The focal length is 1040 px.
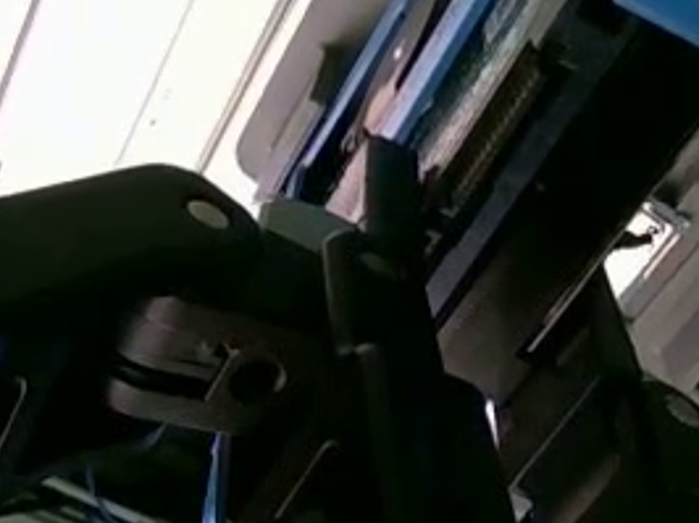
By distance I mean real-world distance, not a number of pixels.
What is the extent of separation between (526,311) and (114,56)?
203 millimetres

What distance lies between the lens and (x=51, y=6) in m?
0.302

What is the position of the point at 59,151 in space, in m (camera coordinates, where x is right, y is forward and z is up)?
(-0.089, 0.325, 0.033)

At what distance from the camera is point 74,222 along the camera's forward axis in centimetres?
10.0

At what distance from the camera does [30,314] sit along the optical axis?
0.089m

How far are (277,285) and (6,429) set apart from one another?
0.107 feet

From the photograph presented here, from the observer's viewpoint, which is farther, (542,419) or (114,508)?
(114,508)

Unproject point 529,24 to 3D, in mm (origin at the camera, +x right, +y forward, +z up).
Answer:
(24, 141, 32)

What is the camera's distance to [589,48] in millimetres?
130

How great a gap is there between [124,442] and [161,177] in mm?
29

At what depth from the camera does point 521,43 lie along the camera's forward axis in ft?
0.463

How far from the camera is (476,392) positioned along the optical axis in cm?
10.0

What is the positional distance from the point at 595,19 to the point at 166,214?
0.059m

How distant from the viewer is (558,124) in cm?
13.2

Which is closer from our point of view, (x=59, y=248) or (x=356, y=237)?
(x=59, y=248)

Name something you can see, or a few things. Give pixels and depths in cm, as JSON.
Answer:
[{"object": "disk", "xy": [589, 40], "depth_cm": 13.0}]

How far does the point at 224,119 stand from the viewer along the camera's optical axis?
315 mm

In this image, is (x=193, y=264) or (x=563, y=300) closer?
(x=193, y=264)
